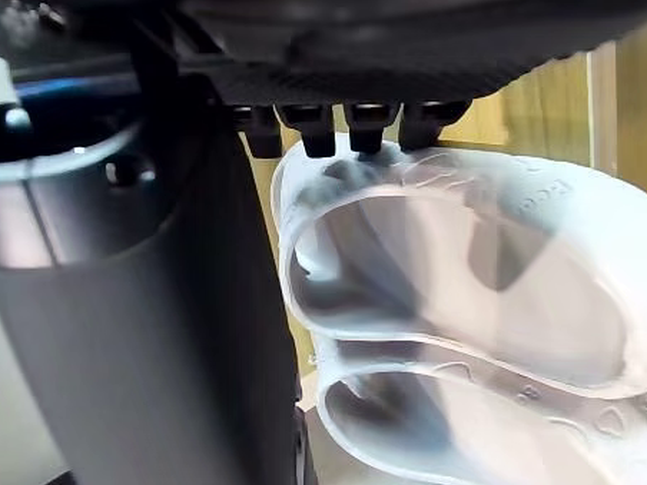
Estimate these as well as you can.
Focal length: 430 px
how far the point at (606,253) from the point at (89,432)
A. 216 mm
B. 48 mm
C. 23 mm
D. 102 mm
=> D
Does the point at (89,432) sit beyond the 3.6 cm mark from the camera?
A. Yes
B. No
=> A
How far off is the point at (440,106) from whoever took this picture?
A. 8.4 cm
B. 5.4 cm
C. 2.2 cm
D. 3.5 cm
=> A
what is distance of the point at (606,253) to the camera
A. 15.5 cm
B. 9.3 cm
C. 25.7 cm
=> B
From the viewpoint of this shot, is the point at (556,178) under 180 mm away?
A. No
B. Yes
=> B
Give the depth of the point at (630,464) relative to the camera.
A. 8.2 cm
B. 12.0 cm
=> B
